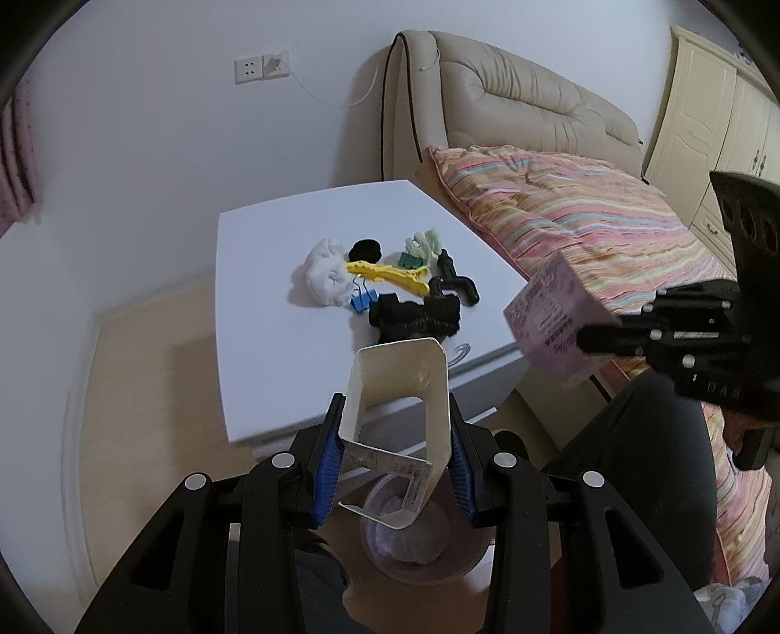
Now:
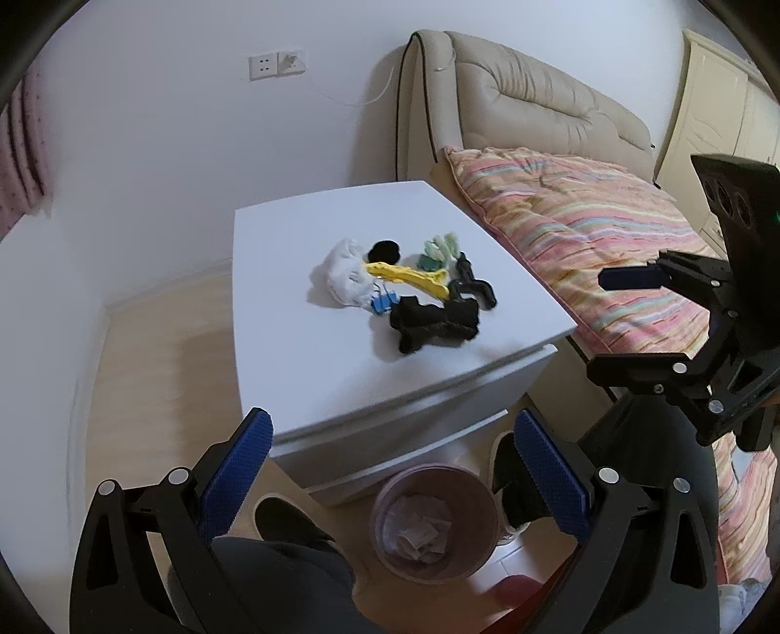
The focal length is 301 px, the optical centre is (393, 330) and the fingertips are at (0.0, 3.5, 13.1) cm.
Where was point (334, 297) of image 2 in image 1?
[313, 296]
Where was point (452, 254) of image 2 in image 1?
[433, 251]
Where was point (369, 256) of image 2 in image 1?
[349, 255]
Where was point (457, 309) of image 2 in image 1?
[437, 306]
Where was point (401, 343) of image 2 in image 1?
[380, 341]
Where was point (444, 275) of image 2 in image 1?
[425, 272]
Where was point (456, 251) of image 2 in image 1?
[437, 248]
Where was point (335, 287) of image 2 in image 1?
[314, 287]
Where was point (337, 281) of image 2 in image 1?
[316, 281]
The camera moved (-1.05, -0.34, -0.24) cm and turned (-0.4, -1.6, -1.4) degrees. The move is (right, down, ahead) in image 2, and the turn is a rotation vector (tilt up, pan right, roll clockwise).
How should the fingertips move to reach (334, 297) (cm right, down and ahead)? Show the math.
Same point in image 1: (313, 296)
Lens distortion: too large to triangulate
Depth ≈ 28.3 cm
Right of the camera ≈ -5.7 cm
Down from the camera ≈ -3.2 cm
Offset = (right, down, depth) - fingertips = (-5.7, -3.2, 28.3) - (0.0, 3.5, 13.1) = (-5.7, -6.7, 15.2) cm
Would closing now pinch that exact spot? no
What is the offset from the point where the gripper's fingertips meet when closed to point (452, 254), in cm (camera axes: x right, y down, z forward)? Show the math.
Same point in image 1: (433, 251)
Lens distortion: small
Corrected for the turn = (433, 251) rotated by (0.4, 1.6, 1.4) degrees = (444, 250)
Disparity in x = 444 - 452 = -8 px, too small to triangulate
Depth ≈ 32.5 cm
Right of the camera ≈ 6.5 cm
Down from the camera ≈ -8.5 cm
Offset = (right, down, depth) - fingertips = (6.5, -8.5, 32.5) - (0.0, 3.5, 13.1) = (6.5, -12.0, 19.4) cm
Would closing now pinch that exact spot? no
